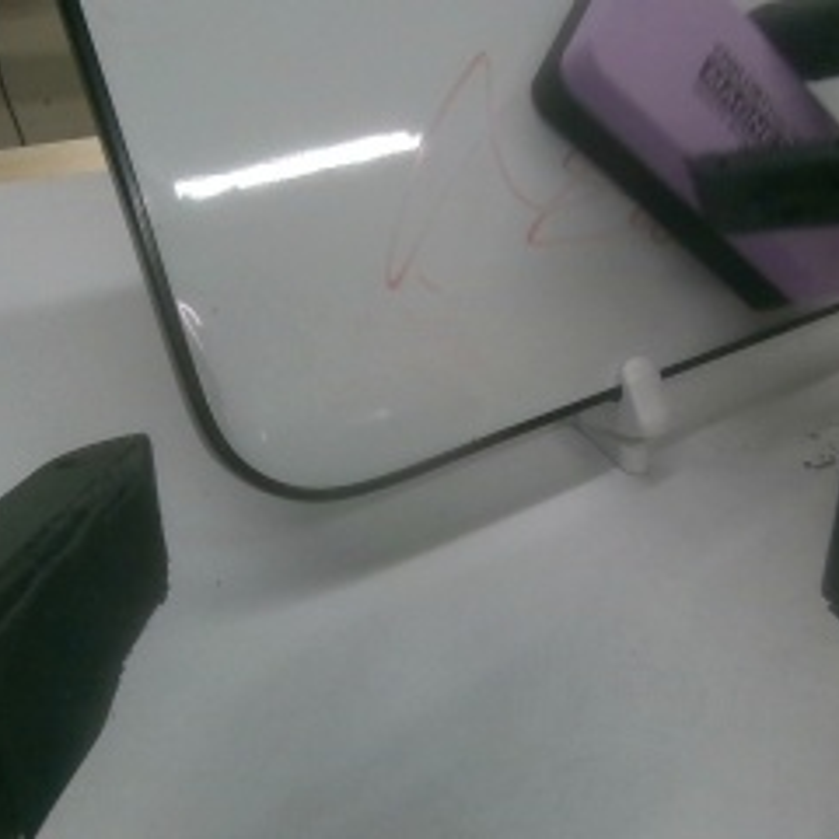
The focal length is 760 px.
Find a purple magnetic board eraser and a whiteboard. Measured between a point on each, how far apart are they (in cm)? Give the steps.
Purple magnetic board eraser: at (665, 82), depth ≈ 19.9 cm
Whiteboard: at (414, 277), depth ≈ 19.4 cm
Offset across the image ≈ 8.5 cm
Depth offset = 19.9 - 19.4 = 0.5 cm
Distance = √(offset across the image² + depth offset²) = √(8.5² + 0.5²) = 8.5 cm
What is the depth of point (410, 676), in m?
0.178
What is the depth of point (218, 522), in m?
0.208
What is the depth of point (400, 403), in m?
0.190
